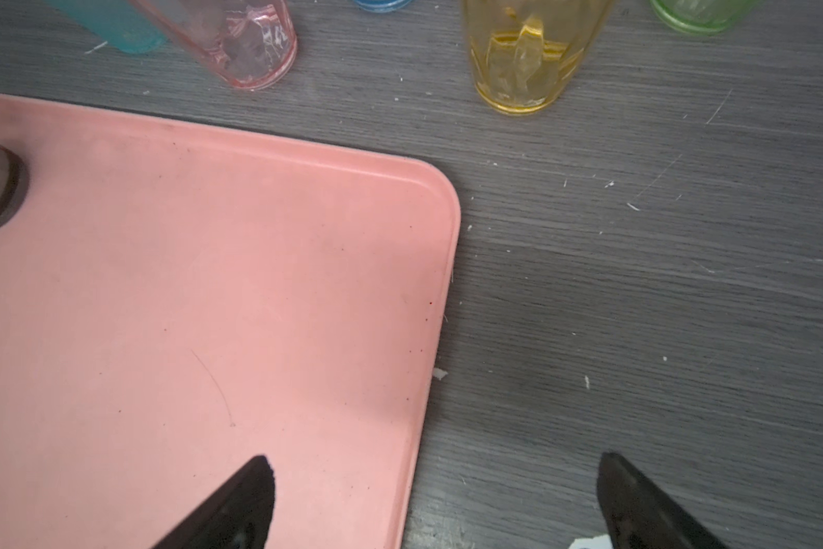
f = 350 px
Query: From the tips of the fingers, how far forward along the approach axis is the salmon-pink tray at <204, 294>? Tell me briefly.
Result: Around 12.2 cm forward.
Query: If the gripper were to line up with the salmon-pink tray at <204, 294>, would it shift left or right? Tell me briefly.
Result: Left, as far as I can tell.
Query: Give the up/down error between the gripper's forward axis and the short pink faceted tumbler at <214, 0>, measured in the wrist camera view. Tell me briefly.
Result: Should be 12.4 cm up.
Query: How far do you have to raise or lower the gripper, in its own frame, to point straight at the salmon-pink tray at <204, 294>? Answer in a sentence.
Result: You'd move 2.0 cm down.
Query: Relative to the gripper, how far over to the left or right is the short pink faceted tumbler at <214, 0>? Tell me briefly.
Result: Around 11.6 cm to the left.
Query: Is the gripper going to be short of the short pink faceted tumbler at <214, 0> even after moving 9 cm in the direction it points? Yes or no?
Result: Yes.
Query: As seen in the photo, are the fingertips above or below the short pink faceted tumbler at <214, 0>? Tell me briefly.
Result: In the photo, the fingertips are below the short pink faceted tumbler at <214, 0>.
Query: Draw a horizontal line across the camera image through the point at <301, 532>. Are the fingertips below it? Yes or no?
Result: No.
